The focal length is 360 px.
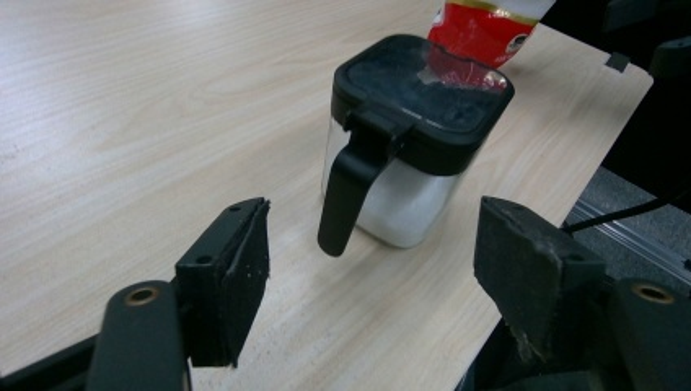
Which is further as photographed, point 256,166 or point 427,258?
point 256,166

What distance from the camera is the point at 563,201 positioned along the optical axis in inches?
10.24

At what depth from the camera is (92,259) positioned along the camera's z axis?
17.7 centimetres

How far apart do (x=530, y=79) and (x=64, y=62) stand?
0.432m

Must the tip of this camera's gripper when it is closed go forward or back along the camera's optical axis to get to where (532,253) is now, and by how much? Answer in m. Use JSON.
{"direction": "back", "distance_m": 0.039}

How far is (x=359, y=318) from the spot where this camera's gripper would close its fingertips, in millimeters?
85

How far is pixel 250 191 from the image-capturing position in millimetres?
222

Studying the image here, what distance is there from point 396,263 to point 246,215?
0.132 metres

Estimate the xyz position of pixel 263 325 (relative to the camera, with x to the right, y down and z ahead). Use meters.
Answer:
(-0.040, 0.062, 0.170)

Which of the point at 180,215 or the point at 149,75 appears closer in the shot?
the point at 180,215

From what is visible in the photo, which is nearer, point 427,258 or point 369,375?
point 369,375

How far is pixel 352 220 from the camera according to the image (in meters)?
0.160

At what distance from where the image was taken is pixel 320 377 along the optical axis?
15.9cm

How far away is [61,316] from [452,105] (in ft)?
0.660

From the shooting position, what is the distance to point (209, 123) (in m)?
0.256

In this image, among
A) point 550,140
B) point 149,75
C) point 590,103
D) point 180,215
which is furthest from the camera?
point 590,103

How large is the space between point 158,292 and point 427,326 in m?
0.147

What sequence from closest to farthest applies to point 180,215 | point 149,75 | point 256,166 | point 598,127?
point 180,215
point 256,166
point 149,75
point 598,127

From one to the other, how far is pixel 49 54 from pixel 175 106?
0.392ft

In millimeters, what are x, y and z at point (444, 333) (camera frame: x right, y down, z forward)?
(50, 70, 181)

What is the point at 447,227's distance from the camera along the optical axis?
228mm

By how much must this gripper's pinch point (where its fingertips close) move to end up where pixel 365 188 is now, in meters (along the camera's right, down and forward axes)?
(-0.001, -0.011, 0.033)

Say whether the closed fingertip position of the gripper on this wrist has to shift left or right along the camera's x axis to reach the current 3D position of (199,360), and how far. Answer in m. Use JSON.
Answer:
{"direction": "left", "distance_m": 0.039}

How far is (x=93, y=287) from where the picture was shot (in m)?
0.169

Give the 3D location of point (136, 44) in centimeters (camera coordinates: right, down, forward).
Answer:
(-18.3, -13.2, 30.7)

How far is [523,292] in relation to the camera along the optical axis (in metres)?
0.078

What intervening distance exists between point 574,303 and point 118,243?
0.202 meters
